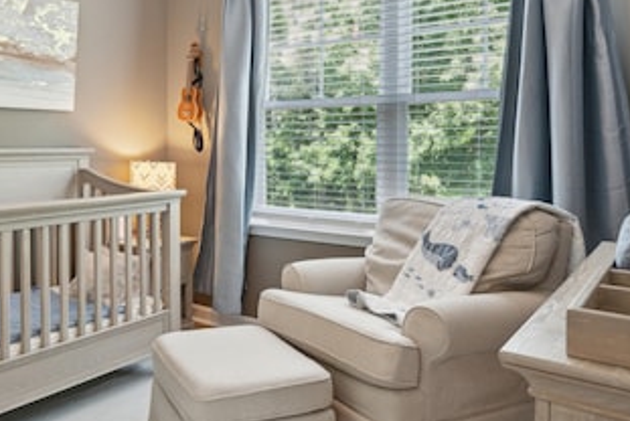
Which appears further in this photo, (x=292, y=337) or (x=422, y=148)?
(x=422, y=148)

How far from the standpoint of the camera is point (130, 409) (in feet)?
7.96

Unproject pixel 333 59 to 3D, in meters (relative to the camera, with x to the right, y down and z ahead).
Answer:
(0.08, -0.83, 3.26)

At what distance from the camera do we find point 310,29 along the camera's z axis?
3312 millimetres

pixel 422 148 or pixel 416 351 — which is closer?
pixel 416 351

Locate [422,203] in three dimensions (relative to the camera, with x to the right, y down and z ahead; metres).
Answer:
(0.44, -0.04, 2.75)

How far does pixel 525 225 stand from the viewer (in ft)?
7.36

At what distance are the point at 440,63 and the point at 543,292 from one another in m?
1.23

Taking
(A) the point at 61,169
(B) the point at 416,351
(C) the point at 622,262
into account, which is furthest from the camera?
(A) the point at 61,169

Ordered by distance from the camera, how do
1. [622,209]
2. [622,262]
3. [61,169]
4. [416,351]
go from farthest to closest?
[61,169] > [622,209] > [416,351] > [622,262]

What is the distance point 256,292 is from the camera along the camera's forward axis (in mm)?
3520

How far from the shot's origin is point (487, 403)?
6.91 ft

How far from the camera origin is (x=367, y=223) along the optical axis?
3215 mm

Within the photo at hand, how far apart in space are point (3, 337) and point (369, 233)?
183 cm

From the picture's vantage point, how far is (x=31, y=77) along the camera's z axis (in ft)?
9.04

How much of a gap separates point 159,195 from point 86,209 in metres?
0.45

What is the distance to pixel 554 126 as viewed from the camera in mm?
2528

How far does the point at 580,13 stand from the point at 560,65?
0.71ft

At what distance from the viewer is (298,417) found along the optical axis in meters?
1.89

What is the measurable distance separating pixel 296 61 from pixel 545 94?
4.37 ft

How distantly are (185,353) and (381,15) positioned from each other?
2.02 meters

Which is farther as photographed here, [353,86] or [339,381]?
[353,86]

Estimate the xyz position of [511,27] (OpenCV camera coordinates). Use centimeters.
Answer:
(80, -79, 267)
